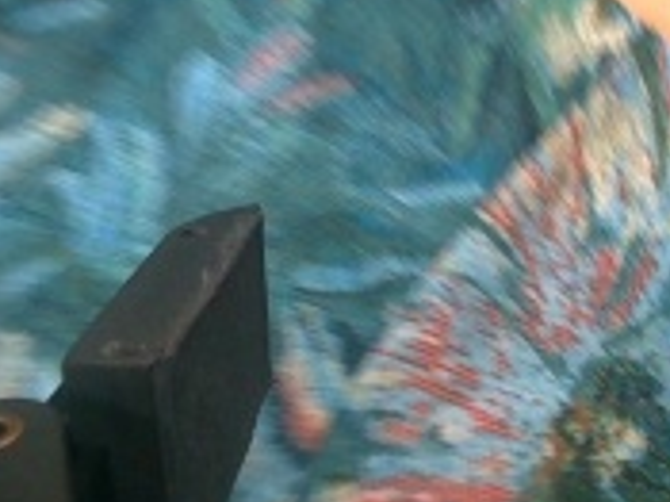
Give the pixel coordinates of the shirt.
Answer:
[526, 431]

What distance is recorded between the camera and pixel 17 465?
6.7 cm

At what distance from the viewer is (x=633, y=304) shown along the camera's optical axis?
121mm

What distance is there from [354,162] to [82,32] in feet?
0.22

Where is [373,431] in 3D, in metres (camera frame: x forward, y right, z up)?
(0.120, 0.006, -0.026)

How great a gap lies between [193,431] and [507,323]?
61 mm

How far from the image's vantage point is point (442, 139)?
137 mm

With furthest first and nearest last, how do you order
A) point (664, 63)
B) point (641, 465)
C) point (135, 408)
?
1. point (664, 63)
2. point (641, 465)
3. point (135, 408)

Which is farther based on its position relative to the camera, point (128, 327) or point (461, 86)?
point (461, 86)

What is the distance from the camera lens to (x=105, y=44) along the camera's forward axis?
16.6 centimetres

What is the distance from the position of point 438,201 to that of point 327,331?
1.06 inches

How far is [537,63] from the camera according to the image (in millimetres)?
138

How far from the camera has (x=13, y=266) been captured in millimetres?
145

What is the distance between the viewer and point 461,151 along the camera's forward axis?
13.5 cm

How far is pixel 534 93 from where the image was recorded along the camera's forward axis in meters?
0.14

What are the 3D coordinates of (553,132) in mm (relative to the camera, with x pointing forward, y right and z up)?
(133, 36, 19)

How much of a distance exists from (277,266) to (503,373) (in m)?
0.04
